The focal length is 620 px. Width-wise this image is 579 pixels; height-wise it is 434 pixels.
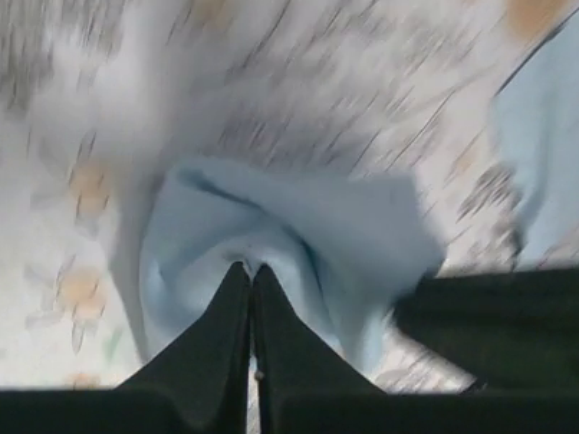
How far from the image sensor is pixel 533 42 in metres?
0.26

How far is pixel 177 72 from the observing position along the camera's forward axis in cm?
17.3

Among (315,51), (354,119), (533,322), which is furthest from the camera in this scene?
(354,119)

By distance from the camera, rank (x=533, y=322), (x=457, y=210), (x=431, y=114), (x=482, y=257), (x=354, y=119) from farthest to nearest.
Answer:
(x=482, y=257)
(x=457, y=210)
(x=431, y=114)
(x=354, y=119)
(x=533, y=322)

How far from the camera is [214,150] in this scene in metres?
0.19

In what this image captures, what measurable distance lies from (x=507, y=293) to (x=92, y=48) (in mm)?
114

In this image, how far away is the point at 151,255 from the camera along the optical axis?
0.19m

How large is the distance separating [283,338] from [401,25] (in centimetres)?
15.1

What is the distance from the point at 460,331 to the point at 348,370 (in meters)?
0.04

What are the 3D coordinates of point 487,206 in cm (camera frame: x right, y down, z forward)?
(9.5, -0.5, 30.1)

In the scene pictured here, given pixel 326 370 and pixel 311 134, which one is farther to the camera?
pixel 311 134

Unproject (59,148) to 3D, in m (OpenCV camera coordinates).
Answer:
(-0.062, -0.018, 0.162)

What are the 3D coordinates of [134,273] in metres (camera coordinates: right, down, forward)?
(-0.050, 0.018, 0.195)

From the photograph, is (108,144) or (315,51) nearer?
(108,144)

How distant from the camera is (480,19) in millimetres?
238

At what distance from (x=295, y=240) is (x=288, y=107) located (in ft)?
0.20

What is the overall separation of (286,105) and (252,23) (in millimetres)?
32

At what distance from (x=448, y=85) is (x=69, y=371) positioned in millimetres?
174

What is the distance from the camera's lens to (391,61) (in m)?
0.22

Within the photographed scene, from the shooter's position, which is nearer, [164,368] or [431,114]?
[164,368]

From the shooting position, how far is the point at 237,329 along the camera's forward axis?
0.10 meters

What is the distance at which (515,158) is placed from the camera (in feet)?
0.97

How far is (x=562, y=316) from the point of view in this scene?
111mm
